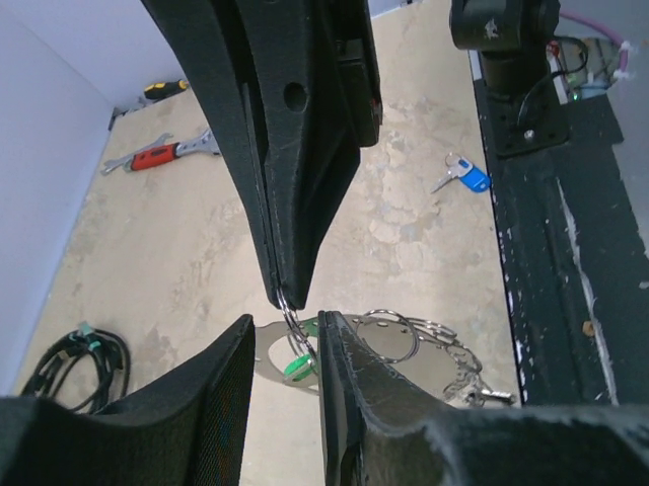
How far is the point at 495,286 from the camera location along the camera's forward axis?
0.412 metres

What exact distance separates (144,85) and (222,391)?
971 millimetres

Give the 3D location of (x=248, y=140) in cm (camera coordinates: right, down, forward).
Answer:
(-2.6, -3.6, 15.2)

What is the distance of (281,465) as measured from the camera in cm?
41.5

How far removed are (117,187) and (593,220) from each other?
2.410 feet

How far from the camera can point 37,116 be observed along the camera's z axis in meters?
0.789

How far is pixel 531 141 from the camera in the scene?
455mm

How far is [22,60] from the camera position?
30.83 inches

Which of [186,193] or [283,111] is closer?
[283,111]

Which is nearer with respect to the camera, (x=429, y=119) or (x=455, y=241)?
(x=455, y=241)

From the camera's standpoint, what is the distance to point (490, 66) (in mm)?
450

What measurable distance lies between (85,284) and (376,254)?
19.25 inches

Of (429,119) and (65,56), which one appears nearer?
(429,119)

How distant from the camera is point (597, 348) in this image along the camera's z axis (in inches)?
13.68

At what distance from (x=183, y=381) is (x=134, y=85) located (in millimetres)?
976

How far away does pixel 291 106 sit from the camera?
0.145m

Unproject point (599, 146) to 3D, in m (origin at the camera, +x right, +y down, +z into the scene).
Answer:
(0.266, -0.093, 0.424)
